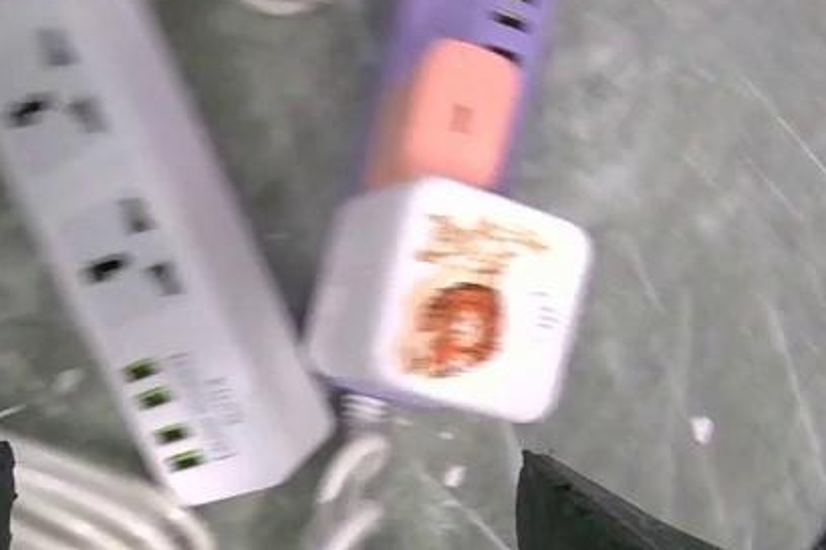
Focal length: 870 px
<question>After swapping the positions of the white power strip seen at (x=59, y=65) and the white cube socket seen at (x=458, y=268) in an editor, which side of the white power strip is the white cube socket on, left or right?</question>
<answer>Left</answer>
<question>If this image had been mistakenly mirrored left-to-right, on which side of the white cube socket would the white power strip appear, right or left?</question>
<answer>Right</answer>
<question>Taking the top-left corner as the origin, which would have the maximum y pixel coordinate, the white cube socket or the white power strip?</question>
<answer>The white cube socket</answer>
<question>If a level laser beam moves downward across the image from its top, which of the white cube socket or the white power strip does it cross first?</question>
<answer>The white power strip</answer>
